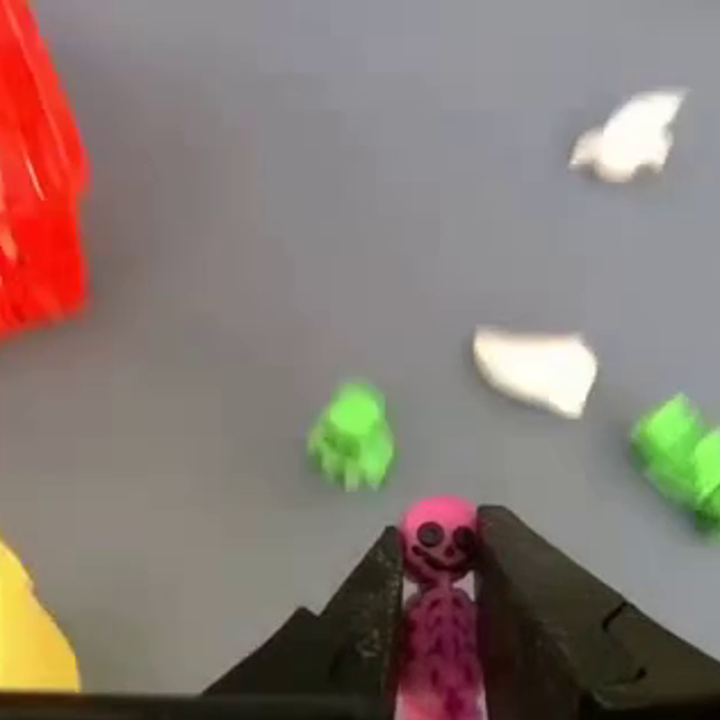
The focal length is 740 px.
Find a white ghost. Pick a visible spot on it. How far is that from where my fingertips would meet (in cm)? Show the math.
Where the fingertips would meet: pixel (405, 547), depth ≈ 11.0 cm
White ghost: pixel (541, 365), depth ≈ 18.5 cm
Ahead = object depth - fingertip depth = 18.5 - 11.0 = 7.5 cm
Right of the fingertips ≈ 4.1 cm
Down from the fingertips ≈ -3.2 cm
Total distance = √(ahead² + right² + down²) = √(7.5² + 4.1² + (-3.2)²) = 9.1 cm
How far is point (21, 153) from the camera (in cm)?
21.1
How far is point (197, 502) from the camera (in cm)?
17.7
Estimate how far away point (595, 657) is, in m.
0.063
